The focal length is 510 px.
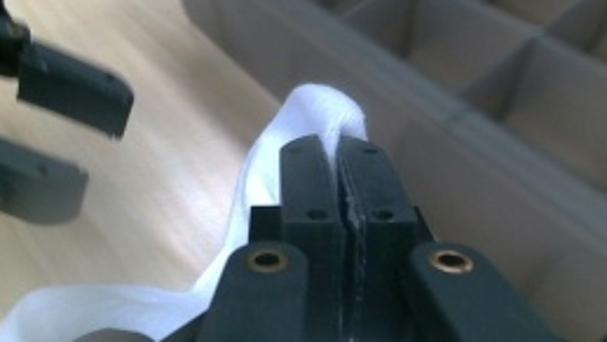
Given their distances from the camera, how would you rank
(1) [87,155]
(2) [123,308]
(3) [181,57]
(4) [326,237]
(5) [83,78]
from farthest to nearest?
1. (3) [181,57]
2. (1) [87,155]
3. (2) [123,308]
4. (5) [83,78]
5. (4) [326,237]

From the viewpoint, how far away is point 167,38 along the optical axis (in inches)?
11.14

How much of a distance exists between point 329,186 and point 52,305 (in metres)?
0.149

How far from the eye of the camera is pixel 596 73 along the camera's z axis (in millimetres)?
185

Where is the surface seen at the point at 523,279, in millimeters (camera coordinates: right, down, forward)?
(70, 34, 166)

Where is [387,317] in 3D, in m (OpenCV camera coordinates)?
(0.013, 0.023, 0.081)

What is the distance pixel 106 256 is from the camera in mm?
203

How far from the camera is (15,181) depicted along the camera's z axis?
13.6 centimetres

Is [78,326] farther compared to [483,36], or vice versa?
[483,36]

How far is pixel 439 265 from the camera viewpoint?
7.2 cm

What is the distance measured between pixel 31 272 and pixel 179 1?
180mm

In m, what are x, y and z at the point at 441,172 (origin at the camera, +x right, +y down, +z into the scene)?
(0.044, 0.000, 0.164)

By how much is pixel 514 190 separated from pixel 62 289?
165 mm

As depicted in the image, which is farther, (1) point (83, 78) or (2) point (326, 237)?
(1) point (83, 78)

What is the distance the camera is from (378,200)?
0.277 ft

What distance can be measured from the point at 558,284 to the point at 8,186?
159 mm

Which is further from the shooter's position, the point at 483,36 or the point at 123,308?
the point at 483,36

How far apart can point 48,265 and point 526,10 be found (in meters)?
0.264

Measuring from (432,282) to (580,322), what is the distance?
0.374ft

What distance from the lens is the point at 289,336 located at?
57 millimetres

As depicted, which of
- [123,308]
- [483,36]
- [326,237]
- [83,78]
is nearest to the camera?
[326,237]

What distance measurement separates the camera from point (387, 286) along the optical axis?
81 mm

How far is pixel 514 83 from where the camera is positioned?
0.691 ft
